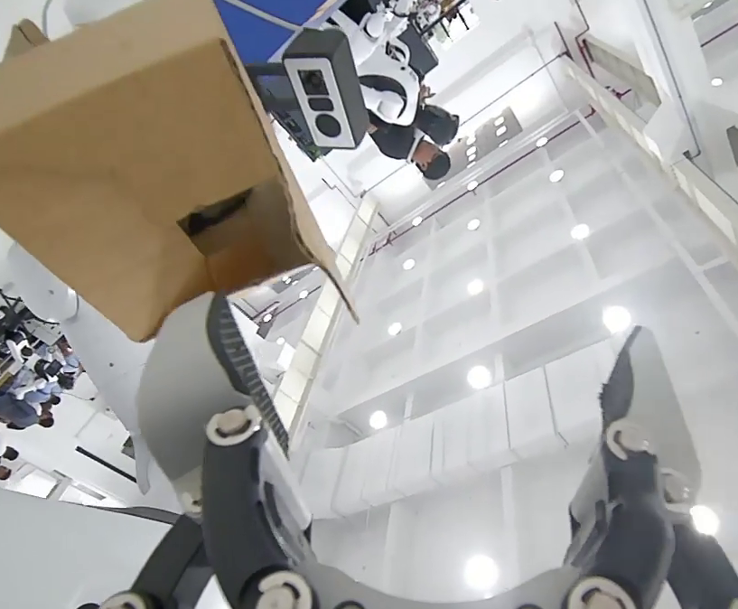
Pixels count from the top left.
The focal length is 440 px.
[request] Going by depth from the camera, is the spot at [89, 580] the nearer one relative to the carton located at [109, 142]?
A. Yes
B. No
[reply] B. No
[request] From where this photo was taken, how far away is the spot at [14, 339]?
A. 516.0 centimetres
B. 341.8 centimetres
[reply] A. 516.0 centimetres
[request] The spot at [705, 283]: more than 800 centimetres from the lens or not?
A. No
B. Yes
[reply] A. No
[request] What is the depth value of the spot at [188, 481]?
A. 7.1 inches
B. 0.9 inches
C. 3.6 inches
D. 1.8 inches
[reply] C. 3.6 inches
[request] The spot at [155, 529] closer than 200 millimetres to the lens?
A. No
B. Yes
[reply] A. No
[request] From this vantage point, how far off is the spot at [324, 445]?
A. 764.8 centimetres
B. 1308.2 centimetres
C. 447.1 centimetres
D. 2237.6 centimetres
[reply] A. 764.8 centimetres
